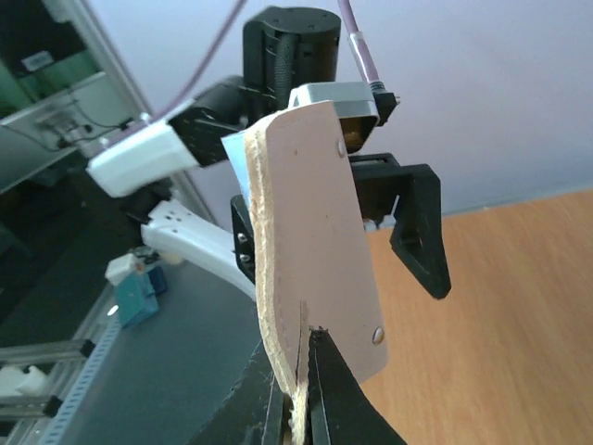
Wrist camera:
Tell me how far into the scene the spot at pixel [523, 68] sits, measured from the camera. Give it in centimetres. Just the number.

59.2

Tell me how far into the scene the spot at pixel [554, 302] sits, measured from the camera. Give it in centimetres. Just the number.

48.8

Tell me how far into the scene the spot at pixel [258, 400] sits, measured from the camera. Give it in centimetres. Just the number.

6.0

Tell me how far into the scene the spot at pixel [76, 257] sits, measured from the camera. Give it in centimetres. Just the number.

285.9

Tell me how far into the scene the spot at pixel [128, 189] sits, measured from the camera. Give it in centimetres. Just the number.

44.4

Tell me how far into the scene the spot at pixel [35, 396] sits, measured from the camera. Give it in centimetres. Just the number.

64.5

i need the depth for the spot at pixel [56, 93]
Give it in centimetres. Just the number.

74.8

